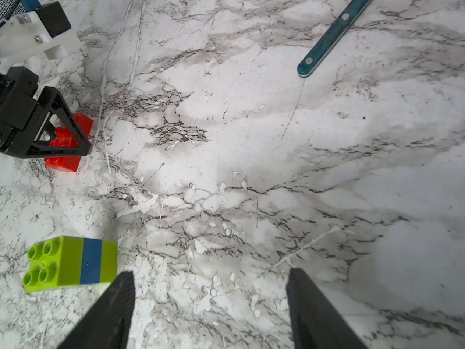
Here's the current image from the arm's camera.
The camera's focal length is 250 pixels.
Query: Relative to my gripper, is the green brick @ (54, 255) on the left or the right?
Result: left
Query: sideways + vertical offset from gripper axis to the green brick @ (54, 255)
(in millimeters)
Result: left by 111 mm, down by 56 mm
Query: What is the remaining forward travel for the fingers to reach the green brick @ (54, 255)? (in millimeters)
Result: approx. 62 mm
